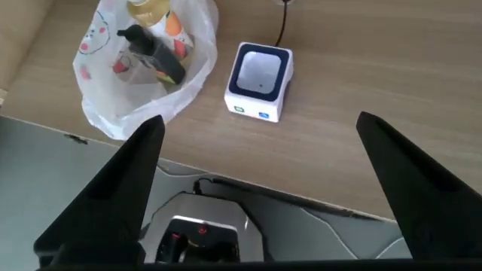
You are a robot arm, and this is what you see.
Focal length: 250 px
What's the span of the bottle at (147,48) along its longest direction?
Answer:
about 13.0 centimetres
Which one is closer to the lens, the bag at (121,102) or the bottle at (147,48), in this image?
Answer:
the bottle
